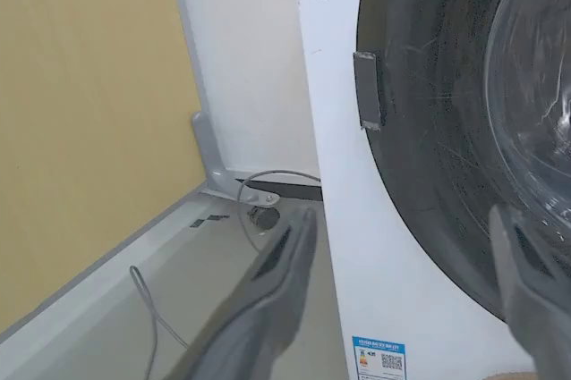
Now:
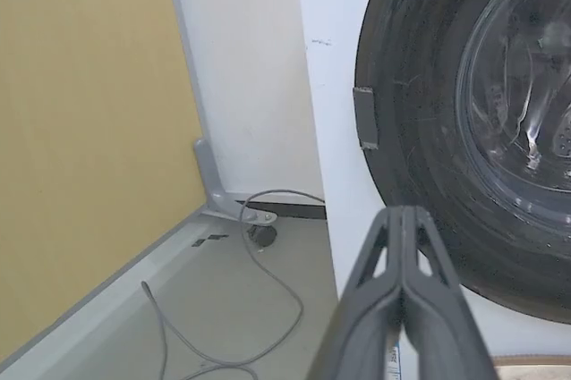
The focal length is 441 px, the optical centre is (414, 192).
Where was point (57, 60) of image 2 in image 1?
[36, 24]
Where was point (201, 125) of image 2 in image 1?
[199, 99]
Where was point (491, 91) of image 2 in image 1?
[520, 62]
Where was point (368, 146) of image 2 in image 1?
[369, 126]
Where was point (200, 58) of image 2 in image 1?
[198, 26]
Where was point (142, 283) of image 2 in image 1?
[132, 268]
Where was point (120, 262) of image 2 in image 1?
[110, 243]
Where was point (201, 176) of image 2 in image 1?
[200, 153]
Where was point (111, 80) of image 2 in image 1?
[98, 48]
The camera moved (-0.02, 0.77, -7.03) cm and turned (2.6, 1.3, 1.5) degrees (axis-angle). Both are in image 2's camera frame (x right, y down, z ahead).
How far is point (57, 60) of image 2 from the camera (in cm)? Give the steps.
Match in image 1: (36, 24)
Lens distortion: too large to triangulate
Depth by eye ≈ 71.9 cm
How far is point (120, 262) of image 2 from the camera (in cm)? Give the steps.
Match in image 1: (110, 243)
Lens distortion: small
Without the rotation = (110, 243) rotated by (-2.6, -1.3, -1.5) degrees = (95, 273)
Shift in x = 95 - 120 = -25 px
Pixels from centre = 95 - 414 = -319 px
Depth = (focal length * move right - pixels from centre * move ahead) / shift = (441 * (-0.02) - (-319) * (-7.03)) / (-25) = (-8.82 - 2242.57) / (-25) = -2251.39 / (-25) = 90.1 cm
